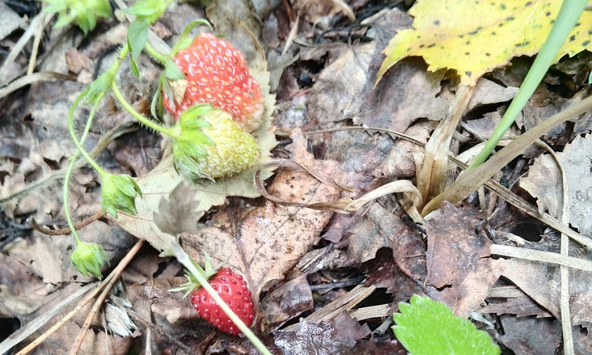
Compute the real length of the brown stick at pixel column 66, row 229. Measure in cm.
1.2
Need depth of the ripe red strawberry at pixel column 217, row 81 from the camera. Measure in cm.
9.1
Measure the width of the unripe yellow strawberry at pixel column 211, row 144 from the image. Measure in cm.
1.1
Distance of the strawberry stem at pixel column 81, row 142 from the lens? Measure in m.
0.089
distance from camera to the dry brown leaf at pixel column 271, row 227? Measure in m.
0.091
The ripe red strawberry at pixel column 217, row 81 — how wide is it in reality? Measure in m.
0.015
